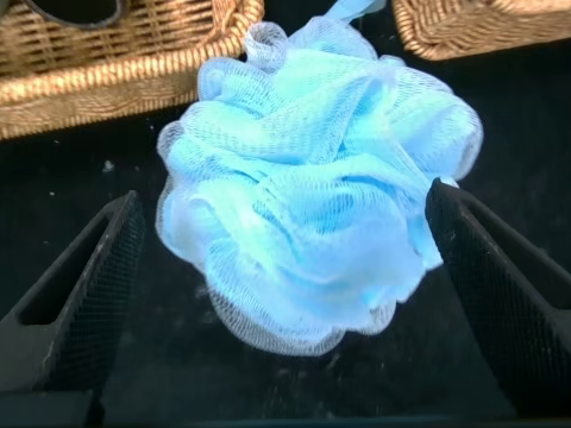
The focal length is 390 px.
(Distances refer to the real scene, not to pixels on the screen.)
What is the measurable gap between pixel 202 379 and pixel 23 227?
13.1 cm

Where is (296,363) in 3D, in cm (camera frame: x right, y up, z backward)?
(0.6, -9.2, -23.7)

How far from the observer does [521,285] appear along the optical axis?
0.08 metres

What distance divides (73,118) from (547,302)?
0.680 feet

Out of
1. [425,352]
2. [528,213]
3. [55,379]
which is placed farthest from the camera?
[528,213]

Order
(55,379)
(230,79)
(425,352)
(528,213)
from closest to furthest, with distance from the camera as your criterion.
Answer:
(55,379) < (230,79) < (425,352) < (528,213)

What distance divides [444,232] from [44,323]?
103 millimetres

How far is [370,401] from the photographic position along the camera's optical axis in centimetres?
25.3

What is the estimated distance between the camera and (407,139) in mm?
126

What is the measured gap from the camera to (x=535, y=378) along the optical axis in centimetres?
7.9

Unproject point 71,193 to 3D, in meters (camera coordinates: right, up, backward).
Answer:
(-0.116, 0.011, -0.199)

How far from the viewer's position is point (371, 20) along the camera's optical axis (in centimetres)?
25.1

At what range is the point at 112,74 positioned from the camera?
0.14 metres

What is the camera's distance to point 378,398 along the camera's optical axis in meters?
0.25

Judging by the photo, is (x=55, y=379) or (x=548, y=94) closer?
(x=55, y=379)

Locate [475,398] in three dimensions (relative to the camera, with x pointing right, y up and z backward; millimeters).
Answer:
(130, -128, -276)

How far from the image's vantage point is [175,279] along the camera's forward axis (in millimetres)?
216

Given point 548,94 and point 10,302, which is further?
point 548,94

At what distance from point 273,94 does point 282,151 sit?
2.3 centimetres

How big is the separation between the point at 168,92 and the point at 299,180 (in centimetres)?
10.7

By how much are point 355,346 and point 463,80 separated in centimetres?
19.4

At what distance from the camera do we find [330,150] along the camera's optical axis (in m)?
0.13

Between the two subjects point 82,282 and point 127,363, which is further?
point 127,363
